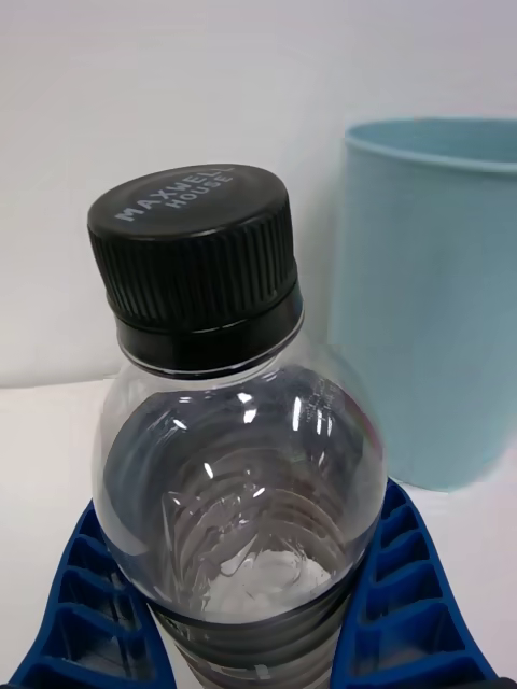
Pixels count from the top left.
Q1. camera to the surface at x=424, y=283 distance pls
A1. 9.0 inches

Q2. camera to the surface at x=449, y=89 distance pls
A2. 12.6 inches

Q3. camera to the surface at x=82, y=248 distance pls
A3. 13.8 inches

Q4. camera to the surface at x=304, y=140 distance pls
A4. 13.0 inches

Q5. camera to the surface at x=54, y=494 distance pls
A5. 12.1 inches

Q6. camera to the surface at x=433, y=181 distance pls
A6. 7.9 inches

